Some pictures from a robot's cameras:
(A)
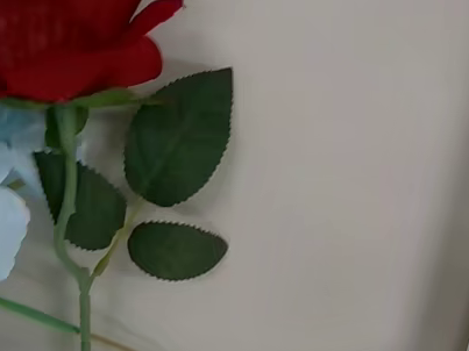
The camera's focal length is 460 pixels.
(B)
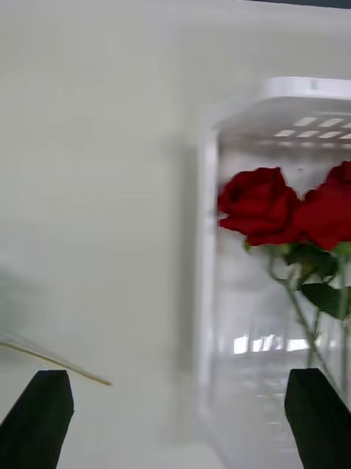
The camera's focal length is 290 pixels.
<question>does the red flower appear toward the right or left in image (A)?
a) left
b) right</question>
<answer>a</answer>
